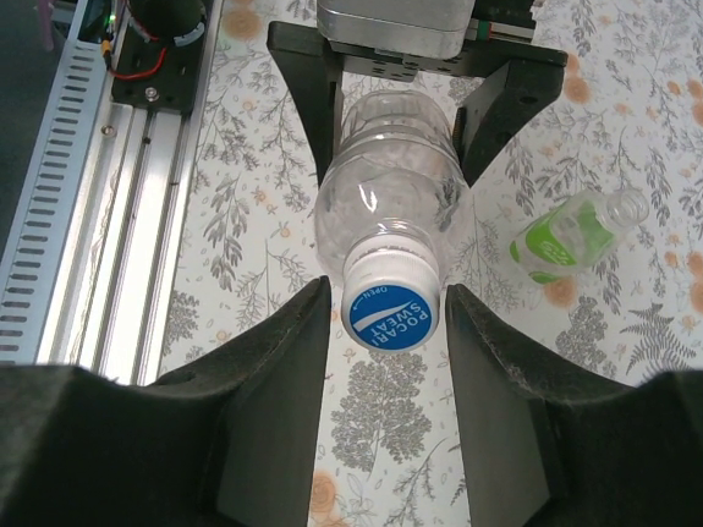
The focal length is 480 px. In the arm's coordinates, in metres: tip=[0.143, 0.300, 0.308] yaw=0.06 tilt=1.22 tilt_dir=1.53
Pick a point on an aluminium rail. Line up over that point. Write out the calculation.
Aluminium rail: pixel (73, 223)
Where the gripper would land: (387, 293)
Error right in the image ~ -0.195 m
Error up in the image ~ 0.108 m
Image right, in the arm's axes = (cos(yaw), sin(yaw)) = (cos(0.06), sin(0.06)) = (0.998, 0.060)
Image up, in the arm's axes = (-sin(yaw), cos(yaw)) = (-0.060, 0.998)
Move = error right * image right + error up * image up = -0.195 * (0.998, 0.060) + 0.108 * (-0.060, 0.998) = (-0.201, 0.096) m
New position = tip + move = (0.143, 0.300) + (-0.201, 0.096) = (-0.058, 0.396) m
Distance to move = sqrt((-0.201)**2 + 0.096**2) = 0.223 m
Already lined up (within 0.02 m)? 0.223 >= 0.02, so no
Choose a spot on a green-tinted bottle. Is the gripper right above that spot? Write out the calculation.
Green-tinted bottle: pixel (565, 234)
Where the gripper would land: (387, 293)
Error right in the image ~ 0.207 m
Error up in the image ~ 0.103 m
Image right, in the arm's axes = (cos(yaw), sin(yaw)) = (cos(0.06), sin(0.06)) = (0.998, 0.060)
Image up, in the arm's axes = (-sin(yaw), cos(yaw)) = (-0.060, 0.998)
Move = error right * image right + error up * image up = 0.207 * (0.998, 0.060) + 0.103 * (-0.060, 0.998) = (0.200, 0.115) m
New position = tip + move = (0.143, 0.300) + (0.200, 0.115) = (0.343, 0.415) m
Distance to move = sqrt(0.200**2 + 0.115**2) = 0.231 m
Lined up (within 0.02 m)? 0.231 >= 0.02, so no
